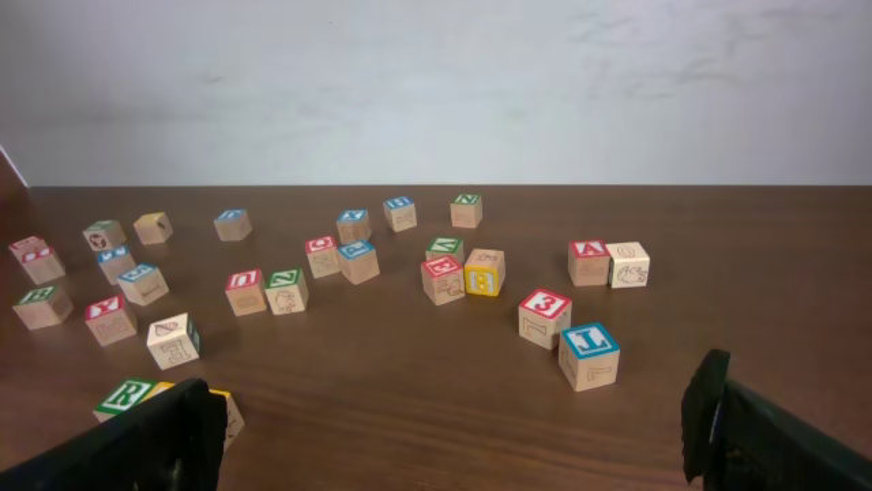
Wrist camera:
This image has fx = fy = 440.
1. width check, the yellow-faced cube at <485, 263> vs 2 centimetres: is it wider
yes
2. will need to grip the blue-lettered cube at <359, 261>, how wide is it
Use centimeters.
approximately 3.6 centimetres
3. Report the depth value at the blue-lettered cube at <359, 261>. Use centimeters.
approximately 44.1 centimetres
